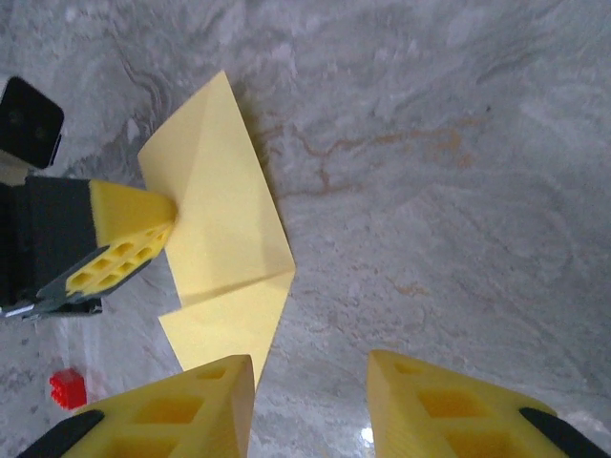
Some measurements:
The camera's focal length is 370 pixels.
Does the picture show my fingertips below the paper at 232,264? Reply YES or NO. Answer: YES.
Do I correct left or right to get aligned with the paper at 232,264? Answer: Left.
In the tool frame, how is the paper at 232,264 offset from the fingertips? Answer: Left 3.8 centimetres, down 2.4 centimetres, forward 9.3 centimetres.
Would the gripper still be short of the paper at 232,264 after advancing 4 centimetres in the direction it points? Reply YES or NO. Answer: YES.
